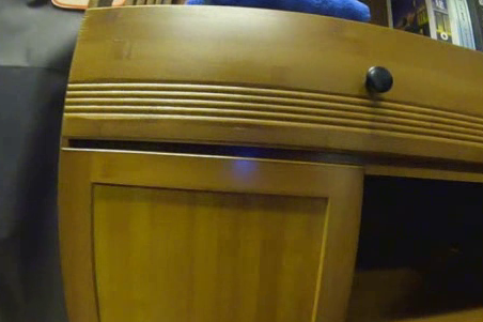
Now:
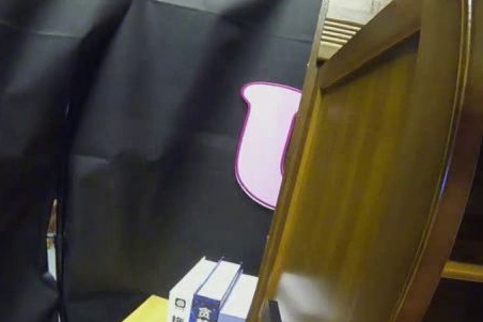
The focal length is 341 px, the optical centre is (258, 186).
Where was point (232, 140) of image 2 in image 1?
hidden
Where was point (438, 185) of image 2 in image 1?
moved
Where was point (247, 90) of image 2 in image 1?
hidden
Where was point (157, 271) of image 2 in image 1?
out of view
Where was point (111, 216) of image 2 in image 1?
out of view
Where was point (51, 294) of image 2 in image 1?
out of view
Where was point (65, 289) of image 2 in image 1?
out of view
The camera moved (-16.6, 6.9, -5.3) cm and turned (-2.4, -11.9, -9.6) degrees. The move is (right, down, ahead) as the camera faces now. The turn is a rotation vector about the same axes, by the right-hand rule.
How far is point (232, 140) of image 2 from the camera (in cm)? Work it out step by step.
Match in image 1: hidden, so can't triangulate
Depth by eye ~ 71.4 cm
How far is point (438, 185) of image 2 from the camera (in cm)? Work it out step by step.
Match in image 1: it moved, so can't triangulate
Depth by eye ~ 10.2 cm
